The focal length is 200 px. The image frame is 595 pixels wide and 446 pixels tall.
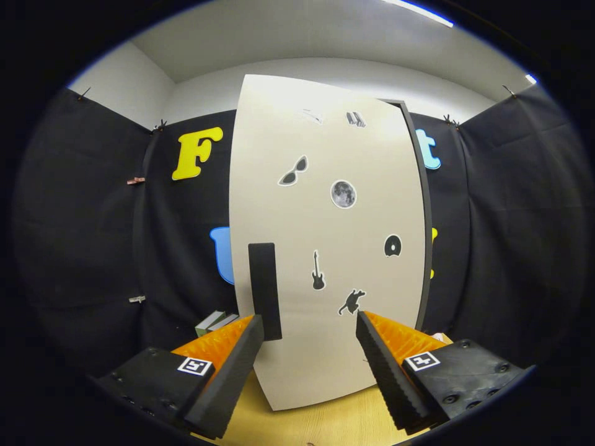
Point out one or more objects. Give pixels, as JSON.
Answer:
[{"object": "light wooden table", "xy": [315, 421]}, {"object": "tall cream cabinet", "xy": [328, 248]}, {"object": "black foam handle", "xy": [265, 290]}]

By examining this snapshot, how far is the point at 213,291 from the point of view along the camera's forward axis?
85.0cm

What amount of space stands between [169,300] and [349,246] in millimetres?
1034

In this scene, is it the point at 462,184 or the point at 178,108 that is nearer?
the point at 462,184

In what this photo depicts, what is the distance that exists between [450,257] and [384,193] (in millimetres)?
857

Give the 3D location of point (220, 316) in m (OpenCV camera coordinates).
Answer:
(-0.272, 0.365, 0.598)

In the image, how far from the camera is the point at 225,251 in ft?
2.791

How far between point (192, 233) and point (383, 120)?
0.903 m

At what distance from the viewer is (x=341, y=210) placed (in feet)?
0.992

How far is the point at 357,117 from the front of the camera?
325 mm

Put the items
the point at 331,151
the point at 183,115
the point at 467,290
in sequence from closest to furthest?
the point at 331,151 → the point at 467,290 → the point at 183,115

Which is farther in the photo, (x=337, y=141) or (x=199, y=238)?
(x=199, y=238)

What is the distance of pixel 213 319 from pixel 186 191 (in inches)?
26.96

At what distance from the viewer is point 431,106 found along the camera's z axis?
0.891 metres

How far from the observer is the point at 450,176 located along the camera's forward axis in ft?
2.752

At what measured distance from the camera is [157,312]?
828mm

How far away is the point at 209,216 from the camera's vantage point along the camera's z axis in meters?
0.867

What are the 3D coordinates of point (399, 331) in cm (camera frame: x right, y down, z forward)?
(6.4, 7.9, 9.9)
